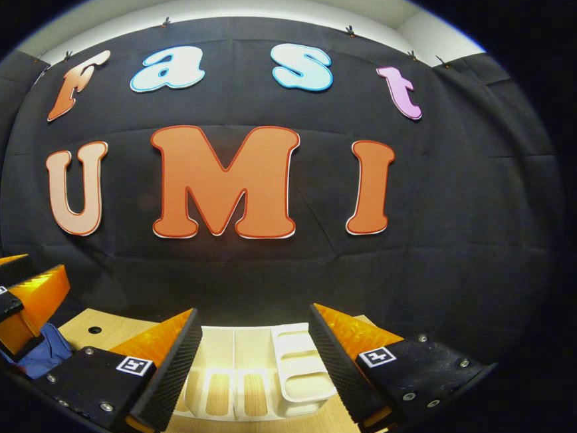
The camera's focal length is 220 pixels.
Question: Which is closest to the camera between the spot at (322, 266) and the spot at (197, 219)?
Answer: spot at (197, 219)

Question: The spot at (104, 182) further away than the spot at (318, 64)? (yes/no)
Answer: No

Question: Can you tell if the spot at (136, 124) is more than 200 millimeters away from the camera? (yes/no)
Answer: Yes

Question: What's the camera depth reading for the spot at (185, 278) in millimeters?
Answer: 496

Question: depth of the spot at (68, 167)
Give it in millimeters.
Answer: 367

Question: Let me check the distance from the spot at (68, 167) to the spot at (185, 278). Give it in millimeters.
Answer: 542

